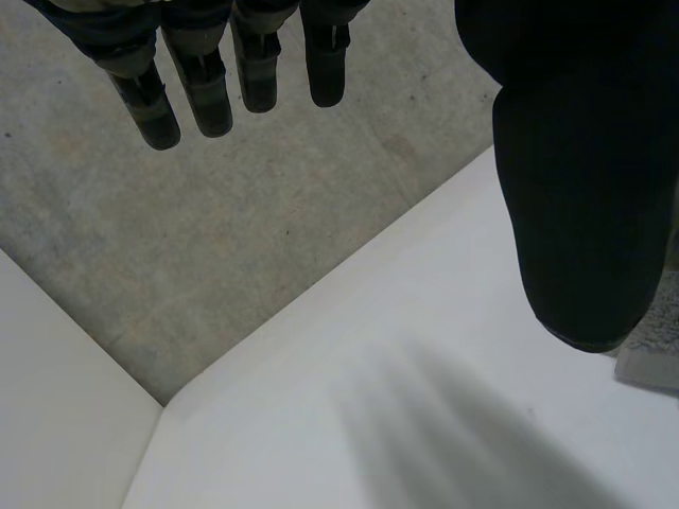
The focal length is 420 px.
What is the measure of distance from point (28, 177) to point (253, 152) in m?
0.34

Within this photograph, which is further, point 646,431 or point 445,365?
point 445,365

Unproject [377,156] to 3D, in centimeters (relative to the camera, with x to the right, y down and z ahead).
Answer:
(6.3, -17.6, 72.0)

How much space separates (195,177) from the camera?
67.2cm

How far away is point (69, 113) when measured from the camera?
622 millimetres

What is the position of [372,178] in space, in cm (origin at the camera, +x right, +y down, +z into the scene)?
(5.6, -13.8, 72.6)

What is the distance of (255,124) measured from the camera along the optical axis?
0.67 metres

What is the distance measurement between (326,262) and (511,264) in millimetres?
405

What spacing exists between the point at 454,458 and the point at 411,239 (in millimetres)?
393

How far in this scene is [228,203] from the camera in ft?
2.26

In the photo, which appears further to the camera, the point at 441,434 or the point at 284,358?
the point at 284,358

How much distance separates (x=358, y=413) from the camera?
1.112 feet

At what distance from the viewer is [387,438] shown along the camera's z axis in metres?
0.29

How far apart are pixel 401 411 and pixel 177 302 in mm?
511

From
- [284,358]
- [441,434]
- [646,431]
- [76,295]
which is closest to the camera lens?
[646,431]

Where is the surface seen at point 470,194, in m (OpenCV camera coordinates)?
(0.188, -0.092, 0.600)

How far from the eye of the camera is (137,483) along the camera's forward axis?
51.6cm

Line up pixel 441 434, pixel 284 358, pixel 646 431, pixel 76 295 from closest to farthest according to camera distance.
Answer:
pixel 646 431
pixel 441 434
pixel 284 358
pixel 76 295

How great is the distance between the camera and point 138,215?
0.67 meters

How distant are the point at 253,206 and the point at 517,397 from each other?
0.54m

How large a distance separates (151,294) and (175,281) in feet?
0.15

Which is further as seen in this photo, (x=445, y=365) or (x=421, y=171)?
(x=421, y=171)

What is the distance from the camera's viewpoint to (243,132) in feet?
2.21
